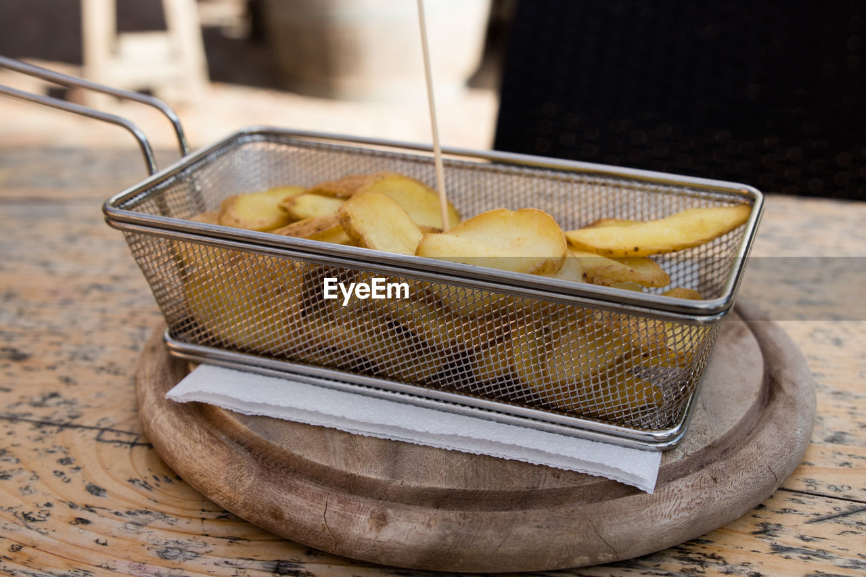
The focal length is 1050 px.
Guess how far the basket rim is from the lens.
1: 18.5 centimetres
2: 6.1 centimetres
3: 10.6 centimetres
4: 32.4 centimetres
4

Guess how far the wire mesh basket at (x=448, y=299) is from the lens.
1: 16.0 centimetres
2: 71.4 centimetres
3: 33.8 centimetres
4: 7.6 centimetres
3

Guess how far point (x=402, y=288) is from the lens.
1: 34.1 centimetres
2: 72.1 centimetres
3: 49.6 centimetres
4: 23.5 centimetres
1

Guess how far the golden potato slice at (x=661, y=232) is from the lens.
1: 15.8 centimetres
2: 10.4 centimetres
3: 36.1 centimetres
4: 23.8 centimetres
3

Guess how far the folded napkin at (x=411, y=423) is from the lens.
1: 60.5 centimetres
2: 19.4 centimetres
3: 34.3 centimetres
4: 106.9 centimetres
3

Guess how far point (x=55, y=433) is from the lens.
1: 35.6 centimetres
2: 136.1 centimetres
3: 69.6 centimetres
1

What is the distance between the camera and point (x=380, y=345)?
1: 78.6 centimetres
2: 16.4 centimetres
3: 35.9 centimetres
3

